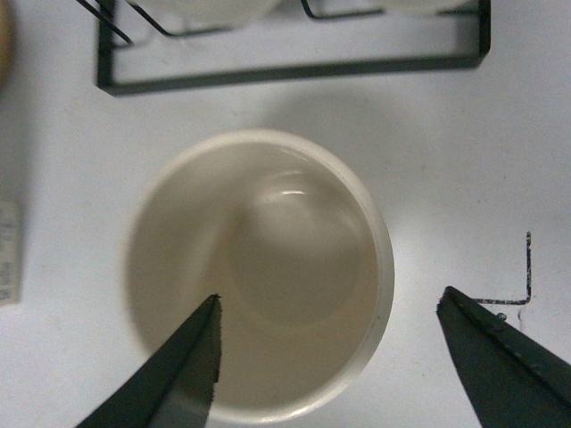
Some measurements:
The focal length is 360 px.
From the hand's current position, the cup located at (x=267, y=268) is to the left.
